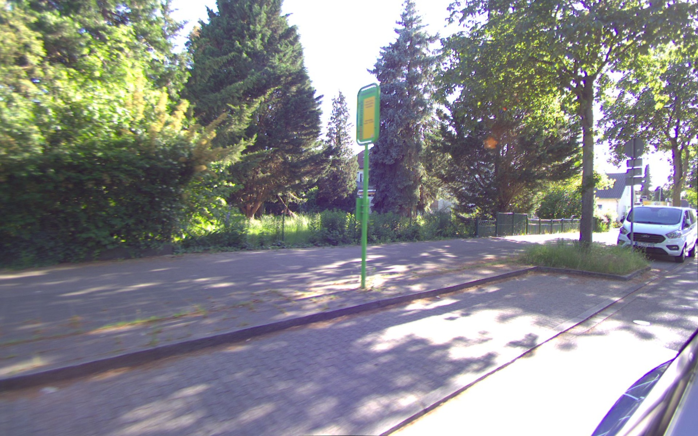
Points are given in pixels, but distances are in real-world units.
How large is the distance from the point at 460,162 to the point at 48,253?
57.2ft

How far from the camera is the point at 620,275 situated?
28.6 feet

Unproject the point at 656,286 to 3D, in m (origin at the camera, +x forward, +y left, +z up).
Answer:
(8.00, -6.93, -1.54)

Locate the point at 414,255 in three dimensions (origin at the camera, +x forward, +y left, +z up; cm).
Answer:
(956, -185, -106)

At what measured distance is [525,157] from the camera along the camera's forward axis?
1785 cm

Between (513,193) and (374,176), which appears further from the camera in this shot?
(374,176)

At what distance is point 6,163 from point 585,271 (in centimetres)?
1225

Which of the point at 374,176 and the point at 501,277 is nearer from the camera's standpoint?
the point at 501,277

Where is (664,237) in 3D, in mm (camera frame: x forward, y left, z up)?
(12687, -11264, -805)

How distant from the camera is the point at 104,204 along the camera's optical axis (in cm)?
710

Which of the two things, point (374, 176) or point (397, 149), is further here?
point (374, 176)

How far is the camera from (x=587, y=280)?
318 inches

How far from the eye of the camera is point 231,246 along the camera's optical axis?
9.26m

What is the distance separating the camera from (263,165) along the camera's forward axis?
77.9 ft

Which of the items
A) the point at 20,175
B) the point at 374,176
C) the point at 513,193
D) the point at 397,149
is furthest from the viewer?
the point at 374,176

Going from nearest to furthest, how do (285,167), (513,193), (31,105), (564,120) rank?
(31,105) → (564,120) → (513,193) → (285,167)

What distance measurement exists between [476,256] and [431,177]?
12.8 m

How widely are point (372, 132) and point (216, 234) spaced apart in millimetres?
6329

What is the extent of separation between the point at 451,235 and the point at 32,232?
13.7 metres

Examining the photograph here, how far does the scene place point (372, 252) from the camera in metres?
9.64

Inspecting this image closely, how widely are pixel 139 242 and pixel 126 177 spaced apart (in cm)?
142

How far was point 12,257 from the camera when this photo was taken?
250 inches

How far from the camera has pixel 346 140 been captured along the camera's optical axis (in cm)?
3252
